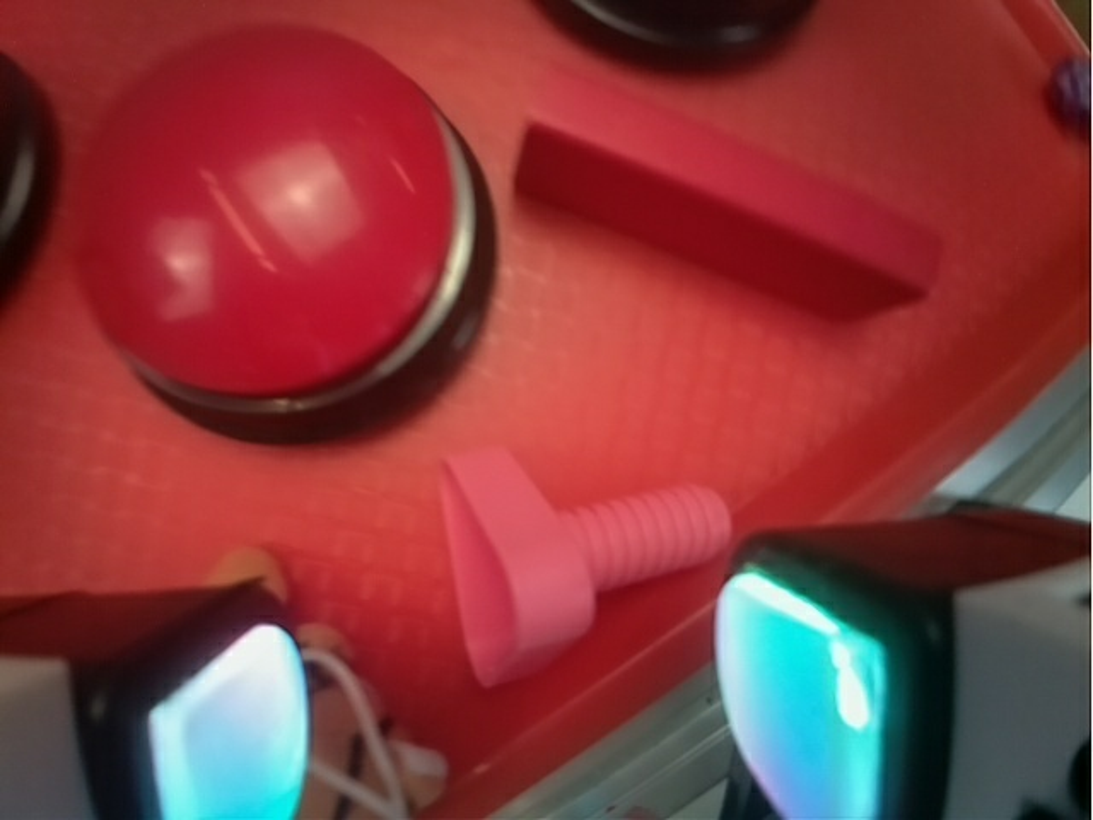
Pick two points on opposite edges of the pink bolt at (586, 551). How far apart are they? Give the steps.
Actual size ≈ 5.8 cm
Edge pixels: (455, 573), (730, 528)
Apparent size = √((730 − 455)² + (573 − 528)²) = 279 px
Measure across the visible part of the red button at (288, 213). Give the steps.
Actual size ≈ 6.5 cm
Edge pixels: (84, 201), (451, 223)
Apparent size = √((451 − 84)² + (223 − 201)²) = 368 px
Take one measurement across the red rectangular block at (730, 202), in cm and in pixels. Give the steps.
Actual size ≈ 2.8 cm
Edge pixels: (706, 263), (753, 148)
Apparent size = √((753 − 706)² + (263 − 148)²) = 124 px
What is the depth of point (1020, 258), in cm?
14.9
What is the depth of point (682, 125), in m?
0.108
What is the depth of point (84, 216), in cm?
9.3
